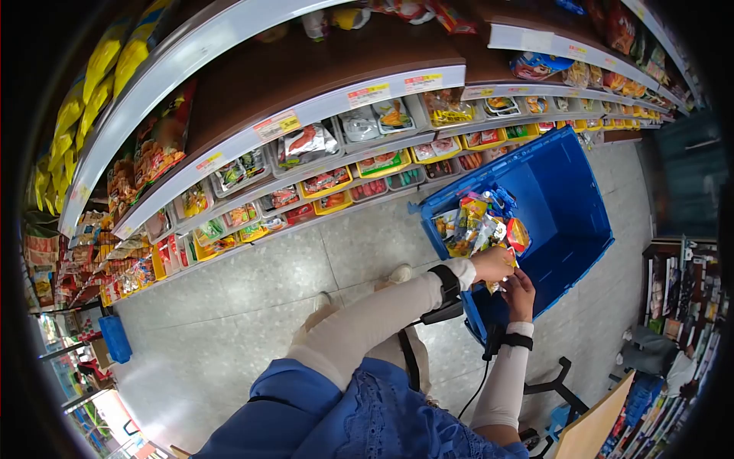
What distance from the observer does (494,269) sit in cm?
33.7

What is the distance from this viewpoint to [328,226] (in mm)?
1254

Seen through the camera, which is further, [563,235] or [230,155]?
[563,235]

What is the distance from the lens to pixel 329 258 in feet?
4.09

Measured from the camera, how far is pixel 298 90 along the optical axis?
1.030ft

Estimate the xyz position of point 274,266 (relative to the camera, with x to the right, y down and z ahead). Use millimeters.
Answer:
(-600, 173, 1272)

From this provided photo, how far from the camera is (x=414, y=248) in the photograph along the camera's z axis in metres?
1.25

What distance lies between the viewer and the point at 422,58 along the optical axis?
0.914 feet

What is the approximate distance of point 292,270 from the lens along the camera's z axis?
4.132ft

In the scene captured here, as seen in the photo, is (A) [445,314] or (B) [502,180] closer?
(A) [445,314]

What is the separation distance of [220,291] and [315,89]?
1.50m

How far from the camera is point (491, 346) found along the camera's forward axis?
0.41m

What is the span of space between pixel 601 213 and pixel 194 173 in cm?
110.0

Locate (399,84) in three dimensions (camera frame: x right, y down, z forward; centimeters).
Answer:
(3.3, -23.4, 30.2)

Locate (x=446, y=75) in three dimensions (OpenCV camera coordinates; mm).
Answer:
(110, -259, 299)

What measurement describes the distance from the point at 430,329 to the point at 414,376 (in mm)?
898

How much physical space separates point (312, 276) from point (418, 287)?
107.4 centimetres

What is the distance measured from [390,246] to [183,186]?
1.02m

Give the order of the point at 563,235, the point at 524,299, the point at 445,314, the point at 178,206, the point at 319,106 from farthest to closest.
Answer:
the point at 563,235 → the point at 178,206 → the point at 524,299 → the point at 445,314 → the point at 319,106

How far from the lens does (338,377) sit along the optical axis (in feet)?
0.63

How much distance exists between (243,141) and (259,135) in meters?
0.03

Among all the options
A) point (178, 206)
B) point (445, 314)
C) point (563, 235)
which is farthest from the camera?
point (563, 235)

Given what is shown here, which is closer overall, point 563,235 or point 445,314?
point 445,314
